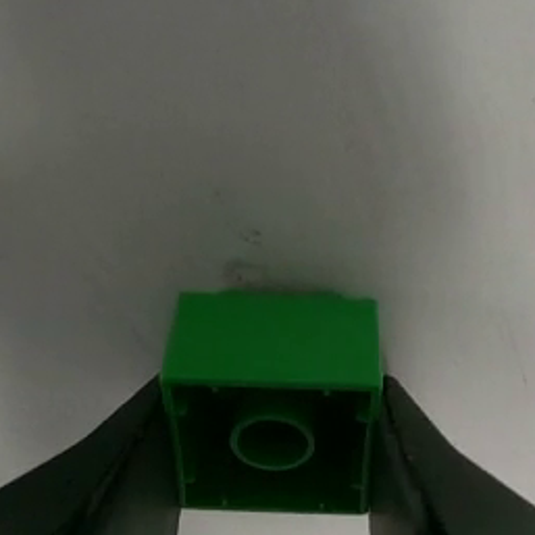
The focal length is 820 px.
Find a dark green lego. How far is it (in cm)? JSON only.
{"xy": [273, 375], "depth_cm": 11.9}
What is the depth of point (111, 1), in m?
0.10
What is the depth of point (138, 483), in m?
0.10
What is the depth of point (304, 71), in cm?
11.0
